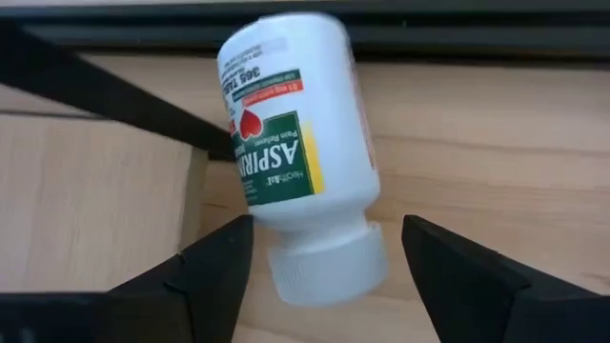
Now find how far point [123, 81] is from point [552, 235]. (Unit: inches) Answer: ~6 inches
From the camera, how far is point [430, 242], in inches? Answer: ~3 inches
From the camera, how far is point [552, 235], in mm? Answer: ~124 millimetres
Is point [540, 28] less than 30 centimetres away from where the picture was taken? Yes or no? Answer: yes
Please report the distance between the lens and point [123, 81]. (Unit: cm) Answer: ~7 centimetres
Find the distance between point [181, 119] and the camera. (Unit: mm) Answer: ~98 millimetres
